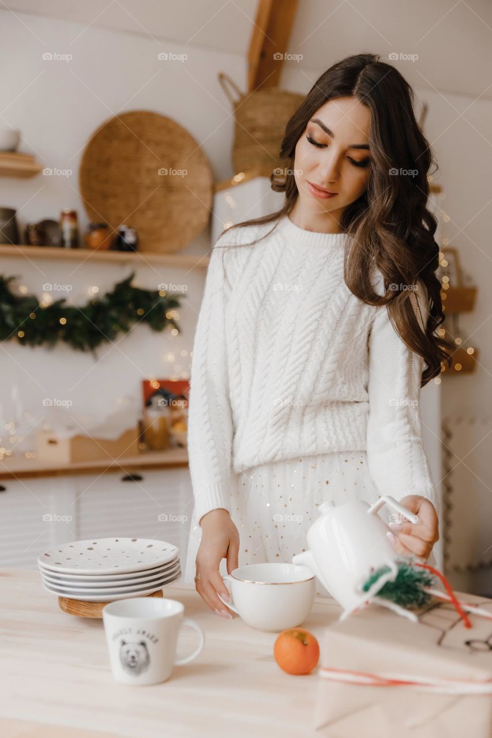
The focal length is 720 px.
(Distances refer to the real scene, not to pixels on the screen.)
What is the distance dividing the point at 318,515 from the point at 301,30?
270cm

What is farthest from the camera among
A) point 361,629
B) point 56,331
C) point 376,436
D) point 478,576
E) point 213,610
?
point 478,576

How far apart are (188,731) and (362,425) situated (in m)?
0.82

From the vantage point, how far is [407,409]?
1.34 meters

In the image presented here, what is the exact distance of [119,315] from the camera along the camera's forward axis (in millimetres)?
3143

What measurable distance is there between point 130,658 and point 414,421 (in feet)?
2.50

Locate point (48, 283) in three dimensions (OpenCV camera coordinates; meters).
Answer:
(-0.86, -0.37, 3.13)

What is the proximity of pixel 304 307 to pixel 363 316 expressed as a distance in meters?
0.12

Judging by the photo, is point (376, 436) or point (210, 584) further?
point (376, 436)

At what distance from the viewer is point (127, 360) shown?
10.8ft

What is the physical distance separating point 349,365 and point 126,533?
71.8 inches

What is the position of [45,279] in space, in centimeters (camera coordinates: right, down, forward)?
(-88, -39, 313)

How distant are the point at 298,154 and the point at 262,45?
7.19 feet

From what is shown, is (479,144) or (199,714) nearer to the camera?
(199,714)

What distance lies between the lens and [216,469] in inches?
51.1

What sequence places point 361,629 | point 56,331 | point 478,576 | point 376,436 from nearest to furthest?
point 361,629 < point 376,436 < point 56,331 < point 478,576

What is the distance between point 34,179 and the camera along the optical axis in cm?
310

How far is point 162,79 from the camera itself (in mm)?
3316

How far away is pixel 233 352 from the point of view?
1387 millimetres

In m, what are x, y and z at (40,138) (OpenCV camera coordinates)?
(-0.89, -0.99, 3.09)

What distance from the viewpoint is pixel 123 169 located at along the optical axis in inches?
126

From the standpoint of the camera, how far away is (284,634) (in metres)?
0.80

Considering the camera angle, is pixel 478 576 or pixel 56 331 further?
pixel 478 576
